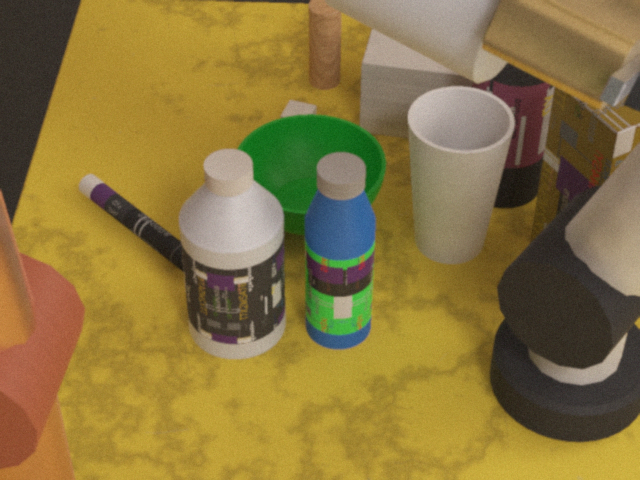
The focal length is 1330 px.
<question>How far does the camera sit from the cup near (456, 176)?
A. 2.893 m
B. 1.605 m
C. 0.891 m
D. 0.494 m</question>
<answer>C. 0.891 m</answer>
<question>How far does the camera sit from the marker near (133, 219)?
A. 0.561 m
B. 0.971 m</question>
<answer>B. 0.971 m</answer>
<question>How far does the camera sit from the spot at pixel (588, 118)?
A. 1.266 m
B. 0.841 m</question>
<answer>B. 0.841 m</answer>
